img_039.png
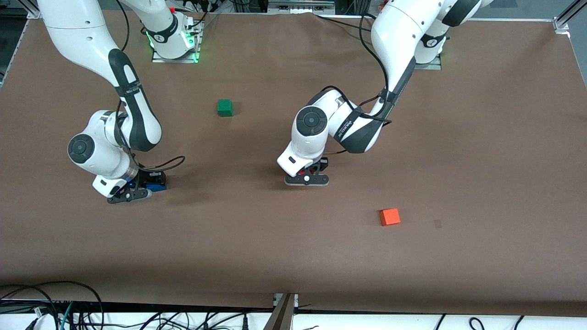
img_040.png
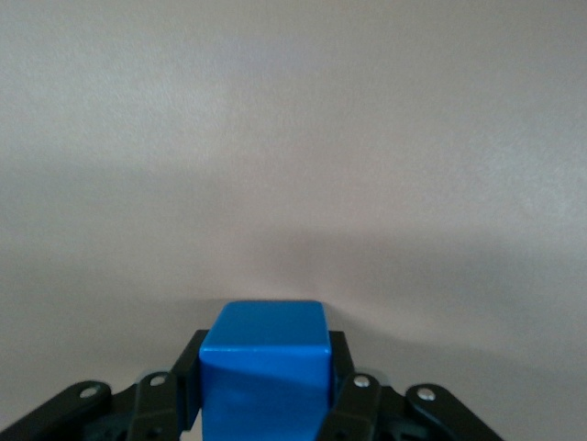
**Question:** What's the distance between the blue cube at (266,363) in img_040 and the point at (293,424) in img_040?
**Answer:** roughly 0.026 m

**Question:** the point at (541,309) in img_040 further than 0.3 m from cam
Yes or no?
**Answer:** no

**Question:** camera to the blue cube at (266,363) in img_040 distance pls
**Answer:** roughly 0.124 m

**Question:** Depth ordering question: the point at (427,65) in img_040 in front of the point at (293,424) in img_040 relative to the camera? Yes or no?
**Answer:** no

